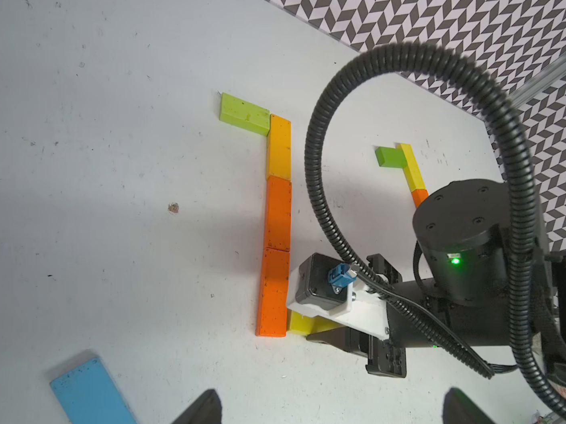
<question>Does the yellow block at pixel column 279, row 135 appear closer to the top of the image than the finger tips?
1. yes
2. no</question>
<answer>1</answer>
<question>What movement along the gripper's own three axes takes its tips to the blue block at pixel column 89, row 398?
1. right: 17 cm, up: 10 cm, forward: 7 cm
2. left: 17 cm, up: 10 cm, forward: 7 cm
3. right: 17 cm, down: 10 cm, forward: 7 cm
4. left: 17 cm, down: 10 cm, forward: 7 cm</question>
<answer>4</answer>
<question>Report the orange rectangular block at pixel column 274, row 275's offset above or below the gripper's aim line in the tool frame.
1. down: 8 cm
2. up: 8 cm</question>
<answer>1</answer>
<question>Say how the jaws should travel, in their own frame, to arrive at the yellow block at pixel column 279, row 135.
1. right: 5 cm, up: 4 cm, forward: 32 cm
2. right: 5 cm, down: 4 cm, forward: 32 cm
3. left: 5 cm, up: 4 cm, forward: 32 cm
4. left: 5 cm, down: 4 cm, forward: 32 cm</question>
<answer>3</answer>
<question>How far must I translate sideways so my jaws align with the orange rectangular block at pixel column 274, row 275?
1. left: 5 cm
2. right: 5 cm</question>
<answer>1</answer>
